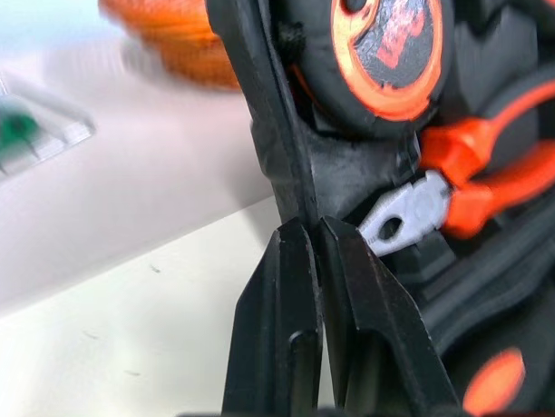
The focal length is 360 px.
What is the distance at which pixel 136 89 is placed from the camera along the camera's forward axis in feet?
0.985

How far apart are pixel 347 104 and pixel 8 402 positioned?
0.153m

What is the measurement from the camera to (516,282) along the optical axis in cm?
13.7

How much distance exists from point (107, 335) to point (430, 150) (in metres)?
0.146

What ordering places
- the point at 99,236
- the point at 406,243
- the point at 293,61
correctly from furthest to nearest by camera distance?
1. the point at 99,236
2. the point at 406,243
3. the point at 293,61

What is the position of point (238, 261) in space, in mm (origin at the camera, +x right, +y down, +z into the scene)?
(-19, 26, 173)

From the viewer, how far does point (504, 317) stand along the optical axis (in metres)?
0.133

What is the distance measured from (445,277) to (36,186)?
0.225m

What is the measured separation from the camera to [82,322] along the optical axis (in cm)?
15.0

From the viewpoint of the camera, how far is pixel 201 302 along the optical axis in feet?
0.517

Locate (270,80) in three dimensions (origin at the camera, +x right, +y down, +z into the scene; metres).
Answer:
(-0.002, -0.031, 0.085)

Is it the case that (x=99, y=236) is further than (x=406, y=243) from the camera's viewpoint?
Yes

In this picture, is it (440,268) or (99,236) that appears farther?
(99,236)

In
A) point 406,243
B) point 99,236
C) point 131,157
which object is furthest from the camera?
point 131,157

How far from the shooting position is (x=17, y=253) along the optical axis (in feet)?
0.577

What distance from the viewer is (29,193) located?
209 mm

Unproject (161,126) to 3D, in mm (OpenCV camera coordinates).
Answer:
(-84, -59, 258)

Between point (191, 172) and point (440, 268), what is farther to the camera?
point (191, 172)

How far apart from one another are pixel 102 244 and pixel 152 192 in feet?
0.139

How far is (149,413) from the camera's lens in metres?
0.124

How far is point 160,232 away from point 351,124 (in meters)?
0.123

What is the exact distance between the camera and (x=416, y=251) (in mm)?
124

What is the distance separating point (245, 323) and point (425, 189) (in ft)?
0.281
